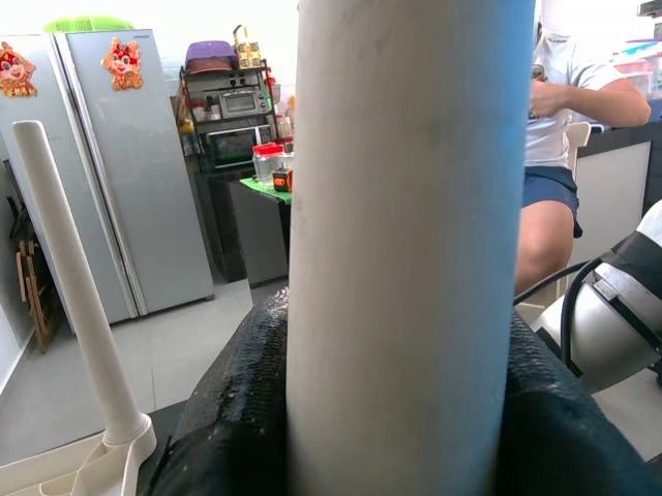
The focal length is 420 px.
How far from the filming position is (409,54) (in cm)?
5.4

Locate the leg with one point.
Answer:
(409, 248)

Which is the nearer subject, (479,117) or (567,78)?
(479,117)

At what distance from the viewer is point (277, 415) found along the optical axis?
61 millimetres

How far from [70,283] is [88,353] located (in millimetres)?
93

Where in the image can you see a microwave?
[238, 104]

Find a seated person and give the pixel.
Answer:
(555, 136)

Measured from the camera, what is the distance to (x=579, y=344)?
274mm

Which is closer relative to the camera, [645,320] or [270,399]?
[270,399]

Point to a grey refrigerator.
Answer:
(104, 165)

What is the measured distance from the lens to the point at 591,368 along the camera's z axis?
0.895ft

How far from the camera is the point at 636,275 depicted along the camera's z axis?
10.21 inches

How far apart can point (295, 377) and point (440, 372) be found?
2.0cm

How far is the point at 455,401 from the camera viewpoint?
5.6 centimetres

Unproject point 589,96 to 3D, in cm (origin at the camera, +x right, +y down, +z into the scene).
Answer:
(59.3, -35.7, 96.6)

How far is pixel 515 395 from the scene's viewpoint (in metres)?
0.061

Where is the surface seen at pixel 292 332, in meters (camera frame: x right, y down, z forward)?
(-0.006, 0.012, 0.062)

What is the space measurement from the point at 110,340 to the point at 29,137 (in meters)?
0.248

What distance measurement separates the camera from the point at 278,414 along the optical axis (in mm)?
61

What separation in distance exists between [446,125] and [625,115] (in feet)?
3.890
